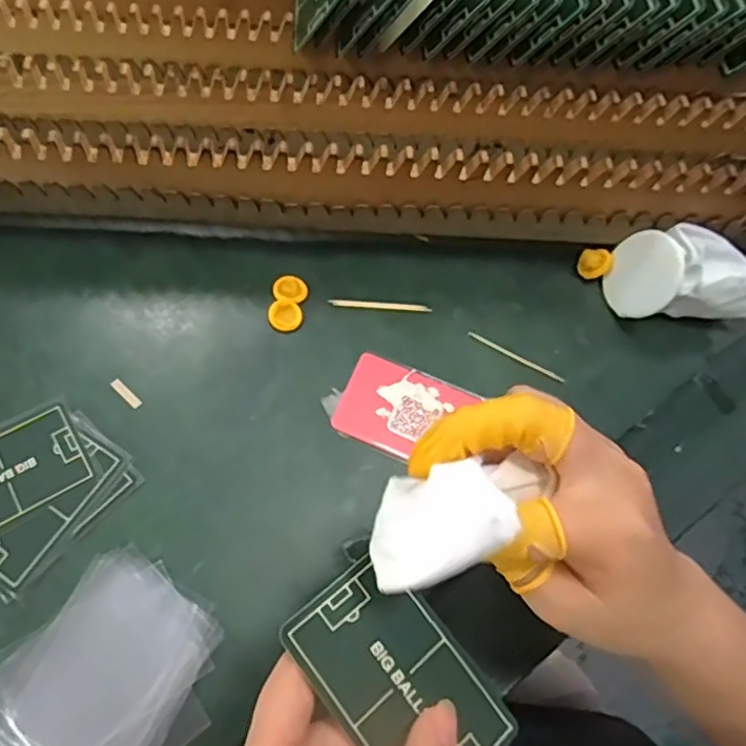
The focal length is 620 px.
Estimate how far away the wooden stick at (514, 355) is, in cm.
37.9
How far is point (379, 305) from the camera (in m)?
0.386
